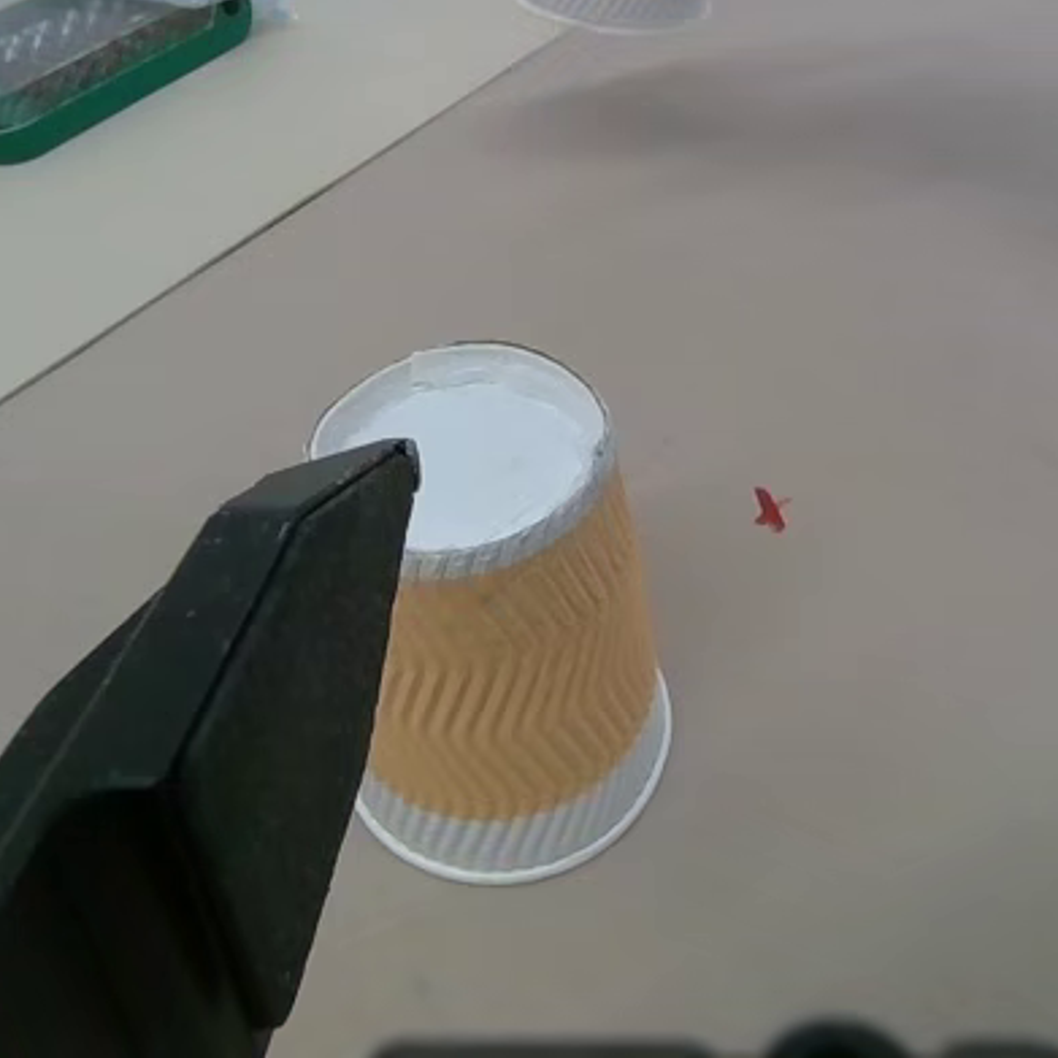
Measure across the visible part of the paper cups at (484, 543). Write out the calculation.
Real span ≈ 10.2 cm
Opposite edges: (457, 344), (532, 880)
Span in pixels = √((532 − 457)² + (880 − 344)²) = 541 px
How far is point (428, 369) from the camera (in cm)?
18.5
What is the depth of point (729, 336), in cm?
32.6
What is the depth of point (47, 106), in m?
0.422
